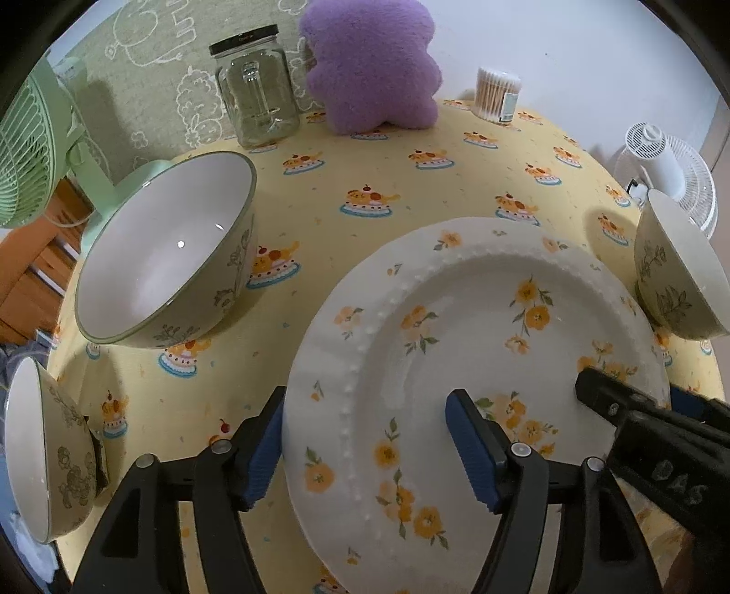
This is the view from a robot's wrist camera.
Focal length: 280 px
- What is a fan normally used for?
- Moving air to cool people
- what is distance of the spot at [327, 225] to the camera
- 183 millimeters
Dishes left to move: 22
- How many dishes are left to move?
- 22 dishes
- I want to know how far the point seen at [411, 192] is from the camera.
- 195 millimeters
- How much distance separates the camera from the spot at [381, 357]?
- 115 millimeters
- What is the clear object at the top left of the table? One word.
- Jar
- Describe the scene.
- A robot's black gripper reaches over a table with a yellow cloth printed with little desserts. A large white plate with orange flowers lies in front of it, with bowls to the left and right. Toward the back are a glass jar, a purple plush item and a small container of cotton swabs, and there is a fan on either side.
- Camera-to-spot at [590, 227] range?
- 177 millimeters
